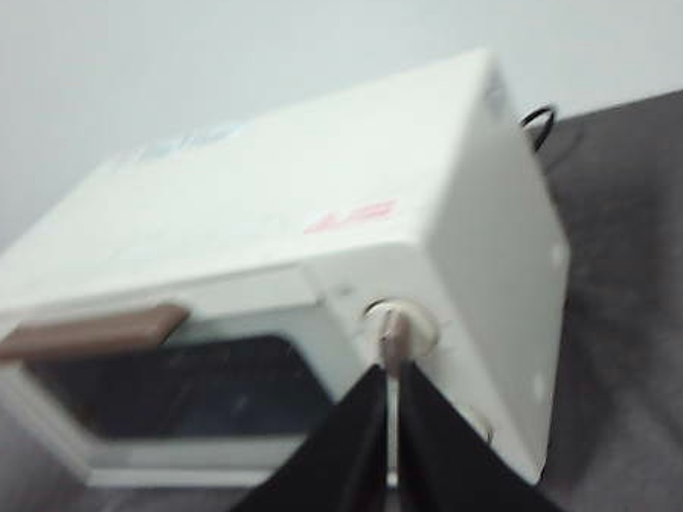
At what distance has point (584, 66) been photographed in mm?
710

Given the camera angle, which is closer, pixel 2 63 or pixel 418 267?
pixel 418 267

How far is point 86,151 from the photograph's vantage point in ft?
3.251

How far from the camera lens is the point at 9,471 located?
67.4 cm

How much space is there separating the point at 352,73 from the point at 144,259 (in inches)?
18.36

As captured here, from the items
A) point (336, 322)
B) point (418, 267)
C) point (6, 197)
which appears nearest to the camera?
point (418, 267)

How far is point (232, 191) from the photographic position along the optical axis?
42.8 cm

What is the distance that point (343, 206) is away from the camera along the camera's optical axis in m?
0.343

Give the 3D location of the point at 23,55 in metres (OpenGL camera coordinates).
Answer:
(-0.407, 0.259, -0.906)

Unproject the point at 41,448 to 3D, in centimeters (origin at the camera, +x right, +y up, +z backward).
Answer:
(-28.0, -18.1, -68.1)

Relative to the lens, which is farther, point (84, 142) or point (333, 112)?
point (84, 142)

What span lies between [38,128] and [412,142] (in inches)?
30.55

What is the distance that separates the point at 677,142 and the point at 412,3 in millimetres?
306

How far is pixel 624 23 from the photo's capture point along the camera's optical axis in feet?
2.193

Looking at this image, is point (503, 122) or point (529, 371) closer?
point (529, 371)

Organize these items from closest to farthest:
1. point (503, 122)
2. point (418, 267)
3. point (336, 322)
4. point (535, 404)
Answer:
point (418, 267)
point (336, 322)
point (535, 404)
point (503, 122)

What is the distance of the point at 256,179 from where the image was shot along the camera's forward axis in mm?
427

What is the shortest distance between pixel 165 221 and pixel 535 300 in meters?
0.234

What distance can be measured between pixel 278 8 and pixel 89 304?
0.481m

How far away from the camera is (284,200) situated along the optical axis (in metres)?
0.381

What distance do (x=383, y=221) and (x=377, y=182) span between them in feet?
0.136

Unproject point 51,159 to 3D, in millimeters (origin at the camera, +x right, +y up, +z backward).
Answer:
(-417, 141, -1020)

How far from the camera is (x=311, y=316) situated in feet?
1.145
